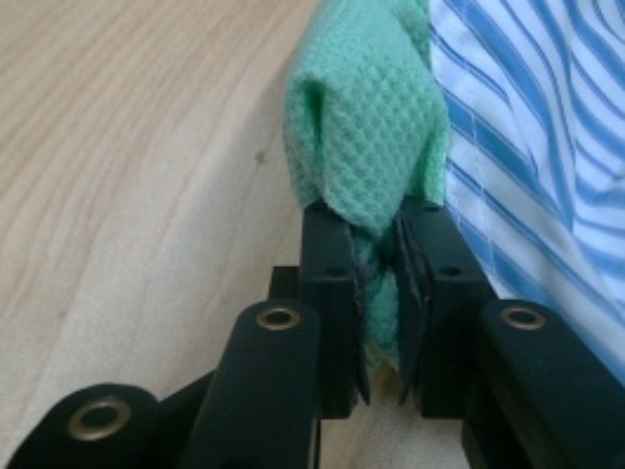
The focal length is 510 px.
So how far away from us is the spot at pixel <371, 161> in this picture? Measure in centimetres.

9.0 cm

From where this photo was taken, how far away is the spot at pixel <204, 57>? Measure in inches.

6.1 in

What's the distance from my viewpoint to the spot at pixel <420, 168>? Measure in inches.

3.9 in

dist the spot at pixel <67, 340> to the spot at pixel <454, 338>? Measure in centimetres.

8.9 cm

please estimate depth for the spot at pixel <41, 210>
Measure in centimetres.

13.1 cm

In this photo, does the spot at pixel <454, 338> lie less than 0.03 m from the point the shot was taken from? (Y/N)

N

